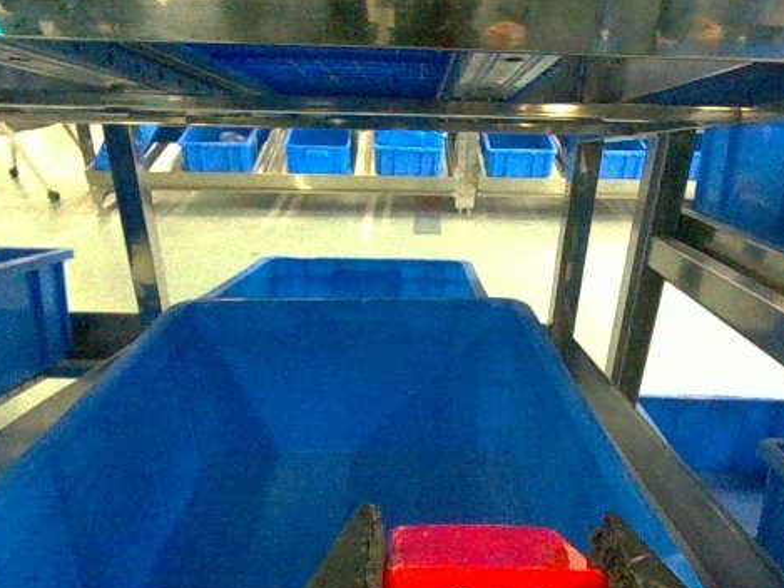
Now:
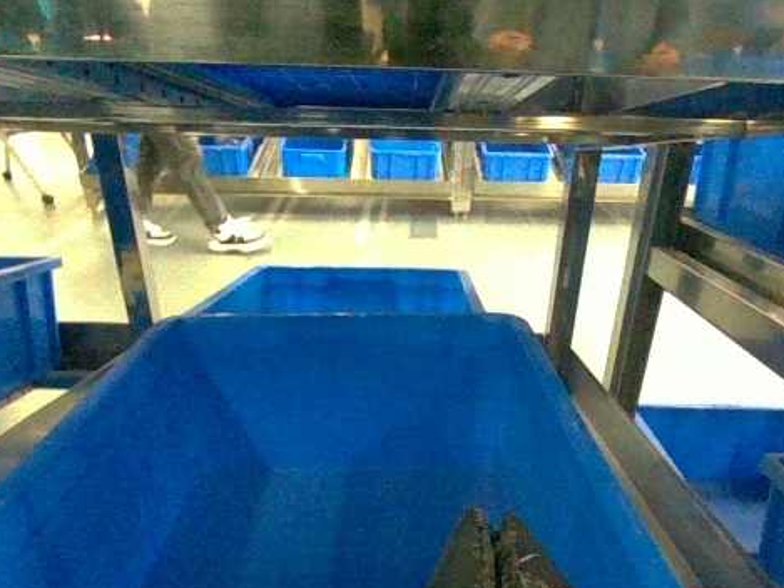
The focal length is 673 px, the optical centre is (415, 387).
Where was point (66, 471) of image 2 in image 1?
[89, 441]
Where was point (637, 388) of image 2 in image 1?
[639, 377]
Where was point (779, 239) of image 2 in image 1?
[777, 230]
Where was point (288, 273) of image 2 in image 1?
[295, 263]
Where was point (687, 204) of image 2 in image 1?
[688, 197]
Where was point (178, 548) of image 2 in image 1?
[191, 523]
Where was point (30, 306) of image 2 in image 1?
[43, 296]
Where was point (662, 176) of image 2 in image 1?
[663, 166]
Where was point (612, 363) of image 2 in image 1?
[614, 353]
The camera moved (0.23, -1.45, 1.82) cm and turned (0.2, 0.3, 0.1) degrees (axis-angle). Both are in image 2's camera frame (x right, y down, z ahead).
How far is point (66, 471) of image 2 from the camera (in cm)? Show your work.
Same point in image 1: (89, 441)
Lens distortion: small
Corrected for the turn = (89, 441) rotated by (-0.2, -0.3, -0.1) degrees = (85, 444)
Shift in y = 444 - 471 = -27 px
Pixels from centre = 444 - 387 = 57 px
Depth = (focal length * move down - pixels from centre * move ahead) / shift = (673 * (-1.45) - 57 * 1.82) / (-27) = (-975.85 - 103.74) / (-27) = -1079.59 / (-27) = 40.0 cm
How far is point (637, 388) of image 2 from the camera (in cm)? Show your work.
Same point in image 1: (639, 377)
Lens distortion: small
Corrected for the turn = (639, 377) rotated by (-0.2, -0.3, -0.1) degrees = (635, 379)
Shift in y = 379 - 388 = -9 px, too small to triangulate
Depth by eye ≈ 104.0 cm
